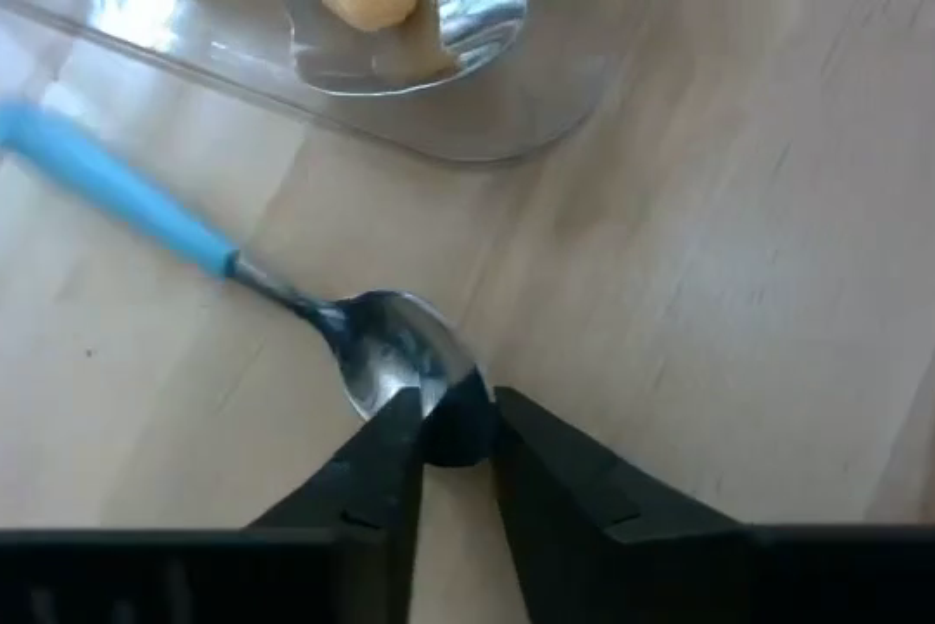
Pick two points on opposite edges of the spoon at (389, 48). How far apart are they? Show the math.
Actual size ~ 5.3 cm
Edges: (291, 48), (506, 48)
Apparent size = 506 - 291 = 215 px
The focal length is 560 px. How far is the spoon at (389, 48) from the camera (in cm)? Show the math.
Distance = focal length * actual size / apparent size = 560 * 5.3 / 215 = 13.8 cm
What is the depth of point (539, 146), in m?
0.12
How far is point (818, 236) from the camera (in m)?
0.11
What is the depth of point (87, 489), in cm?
13.1
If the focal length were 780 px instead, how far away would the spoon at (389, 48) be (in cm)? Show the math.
Distance = focal length * actual size / apparent size = 780 * 5.3 / 215 = 19.2 cm
